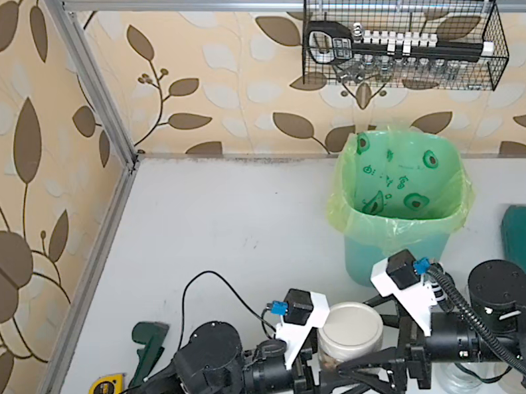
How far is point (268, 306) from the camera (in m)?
0.544
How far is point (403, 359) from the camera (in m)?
0.514
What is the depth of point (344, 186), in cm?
82.7
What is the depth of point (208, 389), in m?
0.541
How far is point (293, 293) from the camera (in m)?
0.556
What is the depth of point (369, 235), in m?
0.795
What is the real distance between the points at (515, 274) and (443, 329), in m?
0.106
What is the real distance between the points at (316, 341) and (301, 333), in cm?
10.8
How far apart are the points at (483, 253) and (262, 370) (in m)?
0.632
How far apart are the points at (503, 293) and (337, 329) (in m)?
0.204
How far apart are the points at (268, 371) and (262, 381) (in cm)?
1.3
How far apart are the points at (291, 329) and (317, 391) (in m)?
0.082
